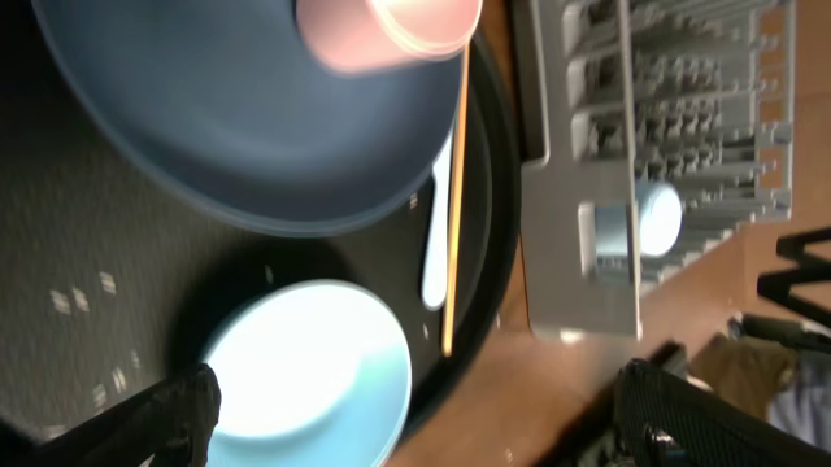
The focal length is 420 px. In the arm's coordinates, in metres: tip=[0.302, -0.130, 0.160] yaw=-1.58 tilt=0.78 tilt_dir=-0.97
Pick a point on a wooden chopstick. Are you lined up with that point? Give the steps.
Wooden chopstick: at (448, 328)
Spot straight below the gripper: (219, 285)
Offset right in the image ≈ 0.161 m
Offset up in the image ≈ -0.048 m
Image right, in the arm's axes = (cos(yaw), sin(yaw)) = (cos(-1.58), sin(-1.58)) = (-0.009, -1.000)
Image up, in the arm's axes = (-sin(yaw), cos(yaw)) = (1.000, -0.009)
Move = offset right × image right + offset up × image up = 0.161 × (-0.009, -1.000) + (-0.048) × (1.000, -0.009) = (-0.049, -0.161) m
New position = tip + move = (0.302, -0.130) + (-0.049, -0.161) = (0.253, -0.291) m
Distance to move = √((-0.049)² + (-0.161)²) = 0.168 m
Lined up (within 0.02 m)? 0.168 ≥ 0.02, so no
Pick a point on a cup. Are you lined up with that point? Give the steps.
Cup: at (365, 34)
Spot straight below the gripper: (219, 285)
Offset right in the image ≈ 0.048 m
Offset up in the image ≈ 0.122 m
Image right, in the arm's axes = (cos(yaw), sin(yaw)) = (cos(-1.58), sin(-1.58)) = (-0.009, -1.000)
Image up, in the arm's axes = (-sin(yaw), cos(yaw)) = (1.000, -0.009)
Move = offset right × image right + offset up × image up = 0.048 × (-0.009, -1.000) + 0.122 × (1.000, -0.009) = (0.122, -0.049) m
New position = tip + move = (0.302, -0.130) + (0.122, -0.049) = (0.424, -0.179) m
Distance to move = √(0.122² + (-0.049)²) = 0.131 m
Lined up (within 0.02 m)? 0.131 ≥ 0.02, so no
